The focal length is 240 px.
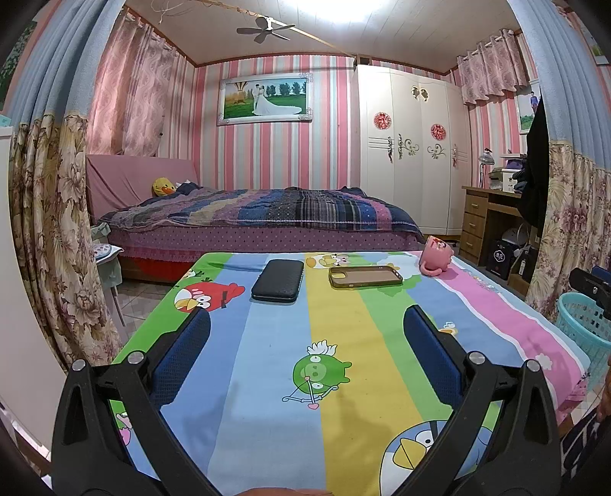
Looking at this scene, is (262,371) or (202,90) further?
(202,90)

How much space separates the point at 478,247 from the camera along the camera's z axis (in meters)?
1.845

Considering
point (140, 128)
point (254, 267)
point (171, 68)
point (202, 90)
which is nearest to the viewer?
point (254, 267)

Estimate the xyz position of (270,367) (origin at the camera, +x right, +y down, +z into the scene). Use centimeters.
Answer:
(-4.1, 14.5, 24.5)

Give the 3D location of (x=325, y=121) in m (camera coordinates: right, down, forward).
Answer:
(0.266, -1.668, 2.935)

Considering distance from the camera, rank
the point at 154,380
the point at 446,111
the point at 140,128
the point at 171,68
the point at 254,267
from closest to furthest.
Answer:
the point at 154,380, the point at 254,267, the point at 140,128, the point at 171,68, the point at 446,111

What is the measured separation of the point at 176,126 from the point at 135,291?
92.89 inches

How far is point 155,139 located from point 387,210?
2.496 metres

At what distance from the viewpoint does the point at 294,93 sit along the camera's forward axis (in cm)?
282.1

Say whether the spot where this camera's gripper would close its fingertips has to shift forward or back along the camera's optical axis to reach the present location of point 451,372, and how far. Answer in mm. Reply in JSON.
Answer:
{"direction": "back", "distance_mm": 74}

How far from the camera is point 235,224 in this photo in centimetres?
125.1

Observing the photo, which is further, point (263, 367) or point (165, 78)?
point (165, 78)

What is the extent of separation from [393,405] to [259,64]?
381.4 centimetres

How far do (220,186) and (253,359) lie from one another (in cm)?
327.4

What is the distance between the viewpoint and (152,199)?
75.29 inches

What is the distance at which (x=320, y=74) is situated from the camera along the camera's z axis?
2.740 metres

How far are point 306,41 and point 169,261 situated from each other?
310.5 cm

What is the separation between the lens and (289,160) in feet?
10.128

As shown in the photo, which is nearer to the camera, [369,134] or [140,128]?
[140,128]

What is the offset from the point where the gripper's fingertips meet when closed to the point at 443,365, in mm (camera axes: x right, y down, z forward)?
(47, 7, -68)

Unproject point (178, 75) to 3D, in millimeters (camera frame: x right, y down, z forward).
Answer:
(-1730, -2271, 2256)

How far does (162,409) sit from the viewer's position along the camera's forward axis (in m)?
0.161

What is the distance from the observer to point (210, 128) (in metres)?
2.936

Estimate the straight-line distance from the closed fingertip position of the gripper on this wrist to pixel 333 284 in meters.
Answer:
0.329

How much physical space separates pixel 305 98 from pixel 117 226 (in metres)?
2.790

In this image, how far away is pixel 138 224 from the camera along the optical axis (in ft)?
4.139

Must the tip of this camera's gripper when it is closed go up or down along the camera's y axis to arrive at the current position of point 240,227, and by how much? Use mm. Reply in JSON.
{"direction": "up", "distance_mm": 117}
